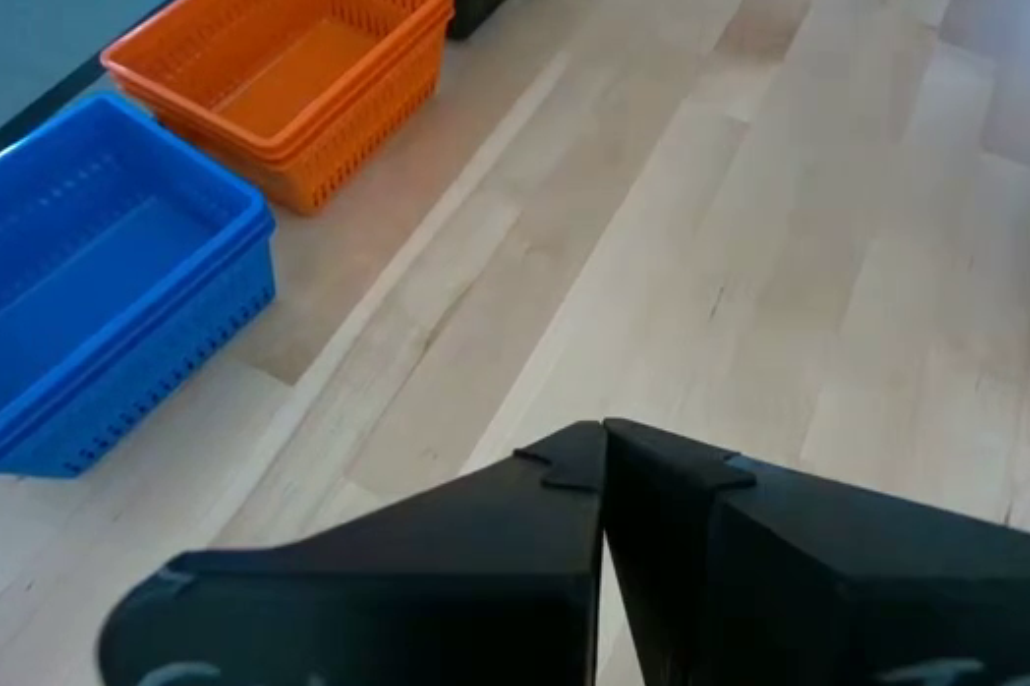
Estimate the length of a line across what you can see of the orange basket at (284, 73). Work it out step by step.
True size ≈ 16.1 cm
Opposite edges: (142, 101), (423, 101)
Apparent size = 423 - 142 = 281 px
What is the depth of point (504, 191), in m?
0.395
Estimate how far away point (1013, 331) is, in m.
0.365
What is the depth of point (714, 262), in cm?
37.7
